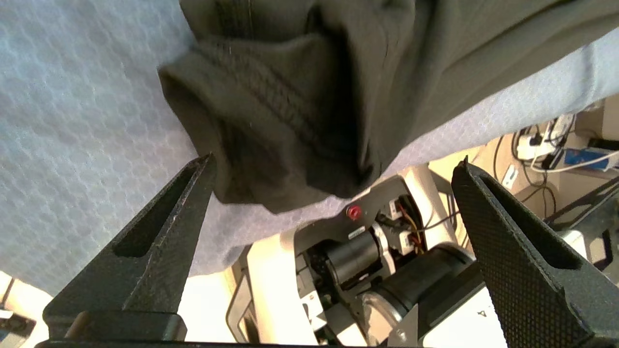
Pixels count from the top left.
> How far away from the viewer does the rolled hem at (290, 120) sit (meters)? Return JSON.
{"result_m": 0.100}
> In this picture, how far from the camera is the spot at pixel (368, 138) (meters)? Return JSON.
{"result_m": 0.096}
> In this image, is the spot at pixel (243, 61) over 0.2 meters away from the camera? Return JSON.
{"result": false}
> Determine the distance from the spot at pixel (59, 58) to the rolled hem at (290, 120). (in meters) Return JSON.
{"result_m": 0.091}
